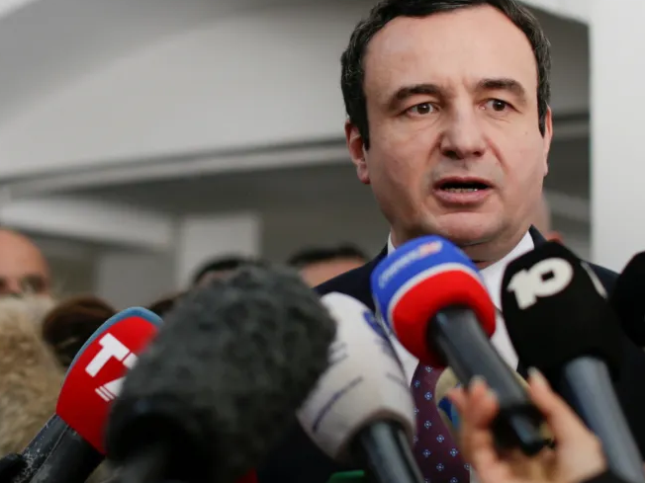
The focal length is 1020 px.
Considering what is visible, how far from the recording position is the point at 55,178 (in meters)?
3.47

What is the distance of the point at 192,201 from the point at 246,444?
3.63 metres

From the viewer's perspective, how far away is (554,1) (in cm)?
186

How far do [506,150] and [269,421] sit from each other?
20.2 inches

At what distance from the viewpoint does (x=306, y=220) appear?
16.6 ft

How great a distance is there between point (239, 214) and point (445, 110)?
10.9 feet

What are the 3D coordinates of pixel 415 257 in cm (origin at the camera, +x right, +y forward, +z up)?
(6, 70, -1)

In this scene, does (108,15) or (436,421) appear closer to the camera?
(436,421)

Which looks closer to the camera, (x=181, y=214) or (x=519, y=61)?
(x=519, y=61)

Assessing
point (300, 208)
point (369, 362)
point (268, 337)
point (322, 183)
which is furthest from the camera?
point (300, 208)

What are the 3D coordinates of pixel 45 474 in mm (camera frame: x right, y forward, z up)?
(-221, 821, -186)

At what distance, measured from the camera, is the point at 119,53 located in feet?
10.2

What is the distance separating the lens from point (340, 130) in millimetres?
2770

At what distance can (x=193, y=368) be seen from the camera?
53 centimetres

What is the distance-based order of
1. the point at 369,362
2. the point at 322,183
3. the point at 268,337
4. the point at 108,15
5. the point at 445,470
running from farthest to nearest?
the point at 322,183 > the point at 108,15 > the point at 445,470 > the point at 369,362 > the point at 268,337

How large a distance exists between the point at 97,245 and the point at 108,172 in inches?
47.2

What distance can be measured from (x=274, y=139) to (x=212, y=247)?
1478 millimetres

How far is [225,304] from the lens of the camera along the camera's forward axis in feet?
1.92

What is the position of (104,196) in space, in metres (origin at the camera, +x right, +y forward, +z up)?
(-0.83, 3.95, 0.17)

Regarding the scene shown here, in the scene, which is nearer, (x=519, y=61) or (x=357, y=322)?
(x=357, y=322)

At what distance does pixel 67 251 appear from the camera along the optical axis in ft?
15.8

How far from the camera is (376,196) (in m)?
1.08

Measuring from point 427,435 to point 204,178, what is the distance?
2.79m
